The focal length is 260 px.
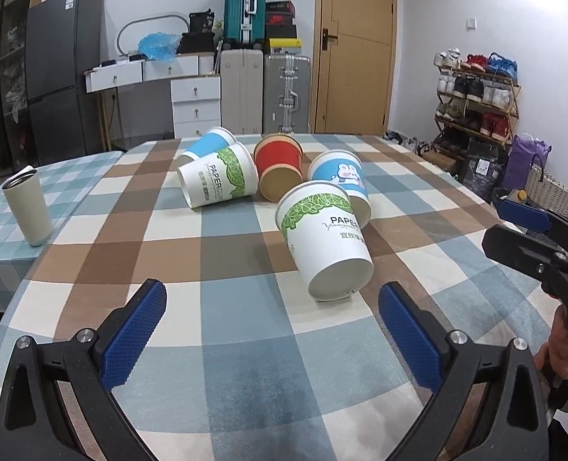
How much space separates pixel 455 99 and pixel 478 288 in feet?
8.094

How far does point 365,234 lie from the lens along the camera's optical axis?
31.8cm

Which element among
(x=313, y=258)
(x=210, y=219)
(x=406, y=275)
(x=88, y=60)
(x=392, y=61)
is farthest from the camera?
(x=392, y=61)

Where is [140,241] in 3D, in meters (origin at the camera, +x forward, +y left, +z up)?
(0.276, 0.174, -0.016)

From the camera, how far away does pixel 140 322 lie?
3.14 inches

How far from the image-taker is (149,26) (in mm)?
1531

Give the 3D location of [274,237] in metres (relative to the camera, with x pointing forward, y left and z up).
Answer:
(0.305, 0.011, -0.008)

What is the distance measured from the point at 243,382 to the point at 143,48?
90.71 inches

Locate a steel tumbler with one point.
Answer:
(27,206)

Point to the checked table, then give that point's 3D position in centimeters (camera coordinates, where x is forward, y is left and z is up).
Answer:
(236,320), at (20.5, 3.9, -7.7)

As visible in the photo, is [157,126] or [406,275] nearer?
[406,275]

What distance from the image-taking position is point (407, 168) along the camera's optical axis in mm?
526

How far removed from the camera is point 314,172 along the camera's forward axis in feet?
1.080

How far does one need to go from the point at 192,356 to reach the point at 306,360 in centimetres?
8.6

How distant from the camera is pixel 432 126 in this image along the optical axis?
7.532 feet

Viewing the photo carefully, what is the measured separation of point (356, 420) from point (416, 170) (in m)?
0.530

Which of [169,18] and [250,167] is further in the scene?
[169,18]

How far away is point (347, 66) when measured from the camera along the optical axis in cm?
239.1

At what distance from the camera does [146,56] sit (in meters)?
1.515
